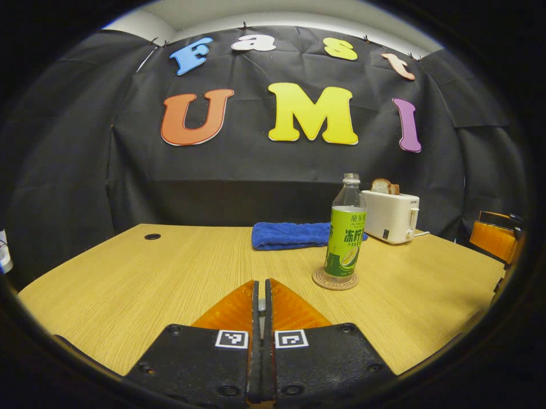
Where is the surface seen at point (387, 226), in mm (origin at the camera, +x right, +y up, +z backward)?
(325, -69, -440)

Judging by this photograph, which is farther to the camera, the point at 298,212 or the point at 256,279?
the point at 298,212

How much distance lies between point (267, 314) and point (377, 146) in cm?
72.9

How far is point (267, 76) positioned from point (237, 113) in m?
0.24

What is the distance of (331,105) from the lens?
0.58 metres

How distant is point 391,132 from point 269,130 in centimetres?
50.8

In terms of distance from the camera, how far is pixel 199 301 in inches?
8.31

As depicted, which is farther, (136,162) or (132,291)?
(136,162)

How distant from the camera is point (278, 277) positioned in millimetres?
299

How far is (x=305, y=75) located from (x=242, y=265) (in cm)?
81.6

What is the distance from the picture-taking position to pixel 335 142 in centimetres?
59.7

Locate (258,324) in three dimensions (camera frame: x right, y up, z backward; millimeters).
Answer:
(-7, -76, -80)

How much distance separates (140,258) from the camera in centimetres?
30.4

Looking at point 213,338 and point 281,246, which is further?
point 281,246

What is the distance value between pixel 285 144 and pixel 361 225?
448 mm

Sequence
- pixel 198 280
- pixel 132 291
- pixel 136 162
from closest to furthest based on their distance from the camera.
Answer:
pixel 132 291, pixel 198 280, pixel 136 162

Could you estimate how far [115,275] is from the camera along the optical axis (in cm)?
21.8

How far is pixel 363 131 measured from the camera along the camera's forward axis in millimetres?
591

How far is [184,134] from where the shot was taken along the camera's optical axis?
580 millimetres

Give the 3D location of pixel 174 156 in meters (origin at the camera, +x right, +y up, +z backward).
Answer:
(-0.357, 0.204, -0.577)

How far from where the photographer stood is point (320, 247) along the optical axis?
0.44 meters

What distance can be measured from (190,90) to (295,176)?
2.050 feet

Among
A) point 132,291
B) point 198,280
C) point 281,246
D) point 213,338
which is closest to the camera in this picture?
point 213,338
